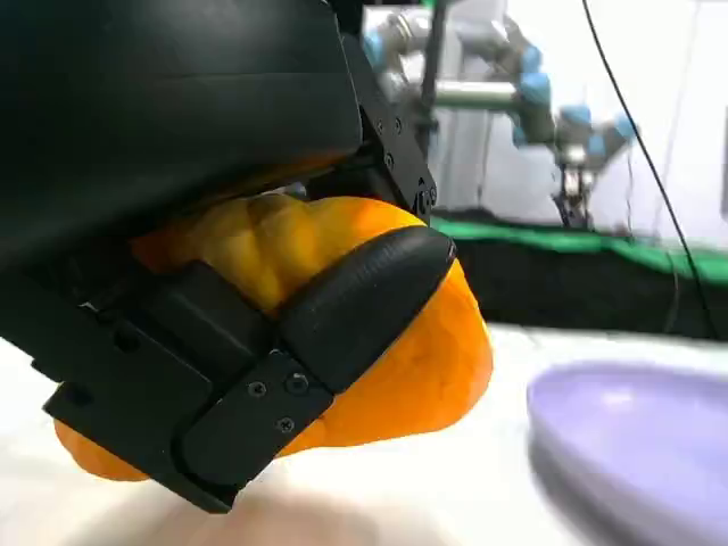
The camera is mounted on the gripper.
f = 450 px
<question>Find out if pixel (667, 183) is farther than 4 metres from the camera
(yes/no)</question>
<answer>No</answer>
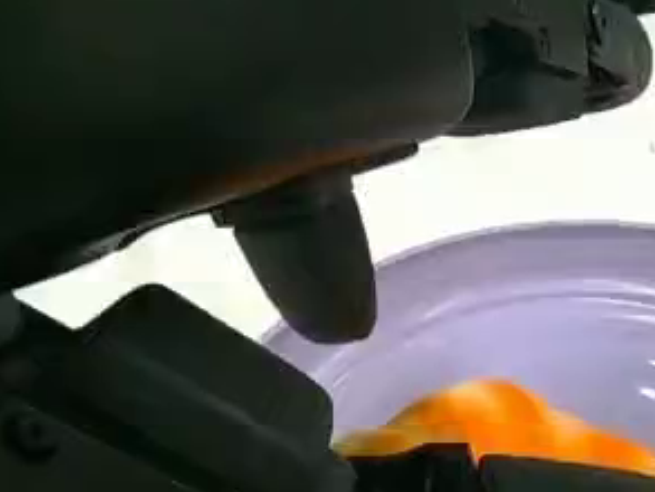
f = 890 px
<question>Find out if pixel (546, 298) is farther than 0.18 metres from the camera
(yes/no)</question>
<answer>Yes</answer>
